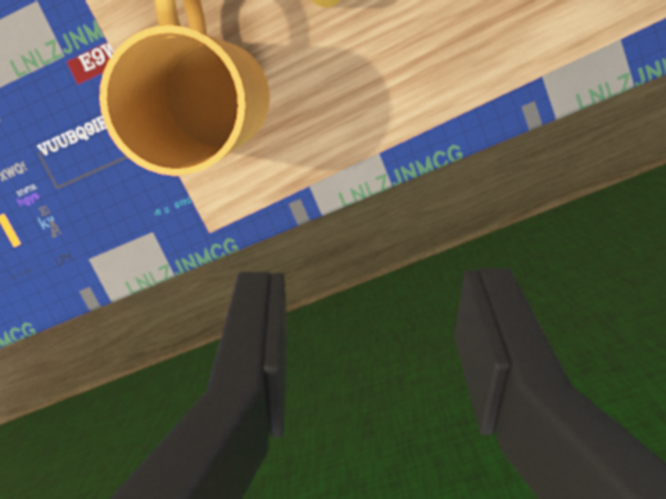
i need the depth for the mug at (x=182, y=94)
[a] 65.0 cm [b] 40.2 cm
b
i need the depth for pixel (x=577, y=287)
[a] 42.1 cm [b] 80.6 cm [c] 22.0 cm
b
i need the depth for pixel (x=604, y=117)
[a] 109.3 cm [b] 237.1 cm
a
